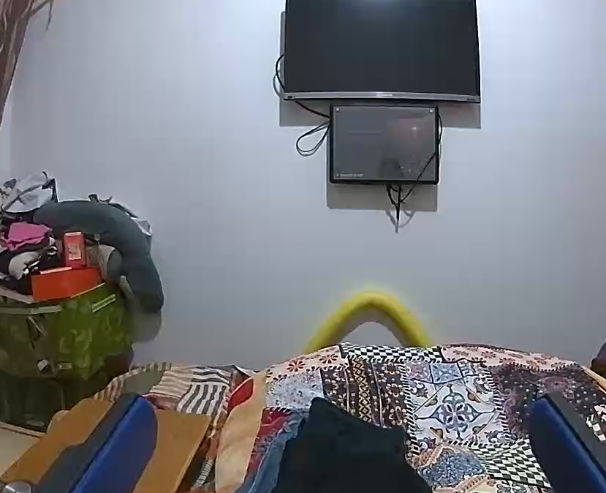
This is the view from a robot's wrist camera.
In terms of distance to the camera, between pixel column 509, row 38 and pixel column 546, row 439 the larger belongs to pixel column 509, row 38.
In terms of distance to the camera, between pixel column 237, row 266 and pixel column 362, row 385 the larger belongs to pixel column 237, row 266.
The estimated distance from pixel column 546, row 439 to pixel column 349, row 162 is one hundred fifty-three centimetres.
